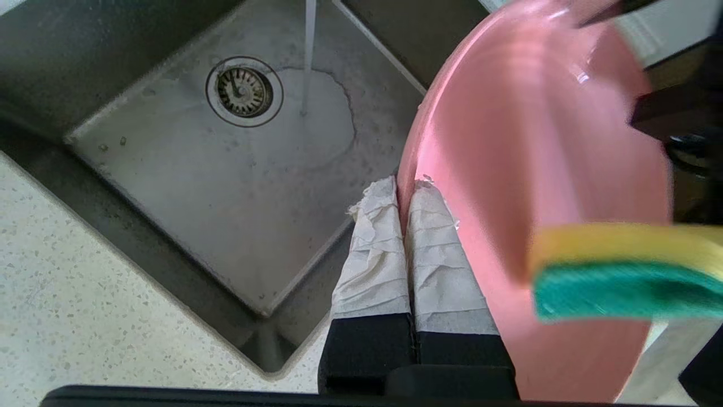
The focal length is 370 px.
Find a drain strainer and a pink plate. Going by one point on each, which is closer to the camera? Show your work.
Drain strainer: pixel (244, 89), depth ≈ 59.5 cm
Pink plate: pixel (531, 153), depth ≈ 18.2 cm
Comparison: 18.2 < 59.5
Closer: pink plate
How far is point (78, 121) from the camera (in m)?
0.51
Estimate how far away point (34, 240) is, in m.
0.30
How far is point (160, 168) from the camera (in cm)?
54.0
